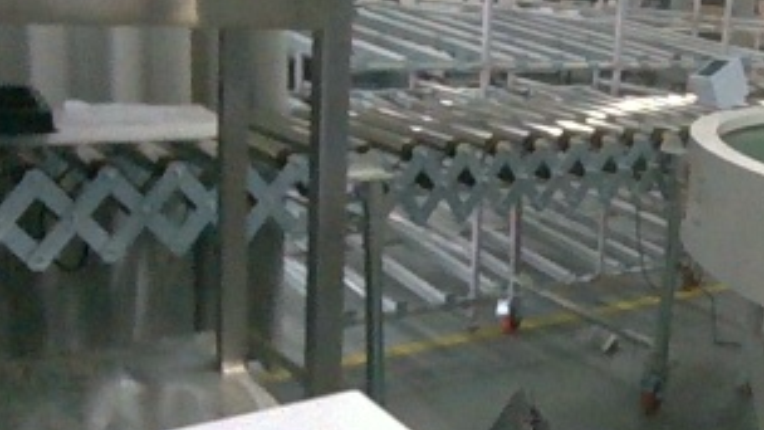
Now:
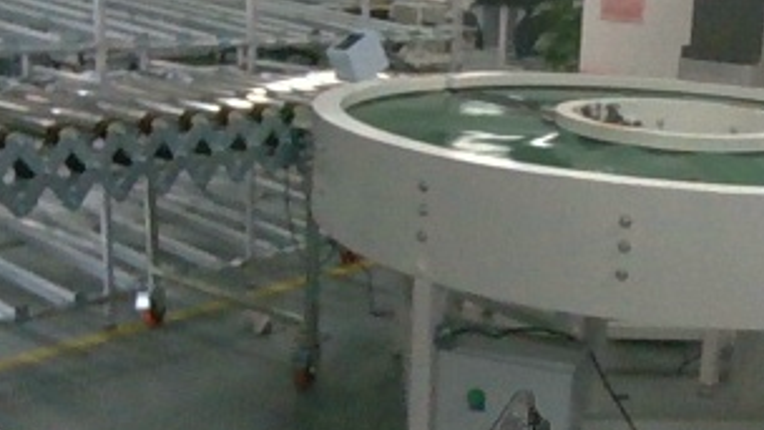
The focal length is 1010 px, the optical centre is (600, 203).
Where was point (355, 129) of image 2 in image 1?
[737, 160]
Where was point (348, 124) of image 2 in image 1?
[728, 155]
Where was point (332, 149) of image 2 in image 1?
[711, 179]
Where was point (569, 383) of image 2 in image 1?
out of view
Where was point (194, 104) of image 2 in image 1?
[570, 125]
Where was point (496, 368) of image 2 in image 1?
out of view
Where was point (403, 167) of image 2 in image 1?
out of view
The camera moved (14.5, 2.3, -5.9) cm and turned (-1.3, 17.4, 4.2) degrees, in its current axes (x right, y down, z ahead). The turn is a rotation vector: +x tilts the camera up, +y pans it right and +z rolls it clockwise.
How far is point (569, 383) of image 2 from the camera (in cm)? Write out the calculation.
Same point in image 1: out of view, so can't triangulate
Estimated depth: about 176.4 cm
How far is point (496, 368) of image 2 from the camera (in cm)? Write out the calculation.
Same point in image 1: out of view, so can't triangulate
Estimated depth: about 178.6 cm
